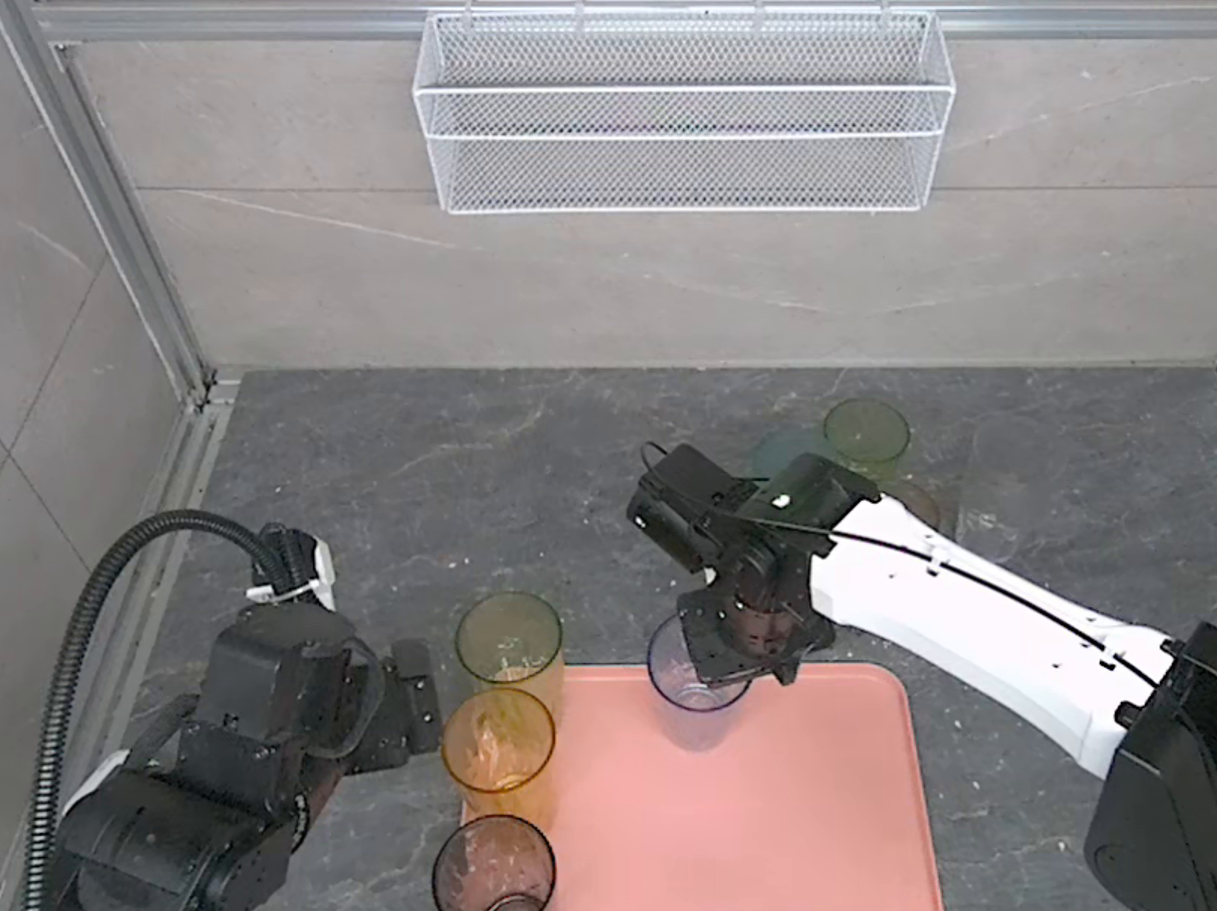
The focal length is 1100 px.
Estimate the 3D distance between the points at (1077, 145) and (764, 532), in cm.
66.5
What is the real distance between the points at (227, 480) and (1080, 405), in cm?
92.4
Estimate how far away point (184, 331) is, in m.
1.209
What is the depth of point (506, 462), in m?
1.157
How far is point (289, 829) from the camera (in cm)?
50.2
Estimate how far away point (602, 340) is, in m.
1.247
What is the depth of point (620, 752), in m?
0.941
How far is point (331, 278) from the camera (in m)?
1.175
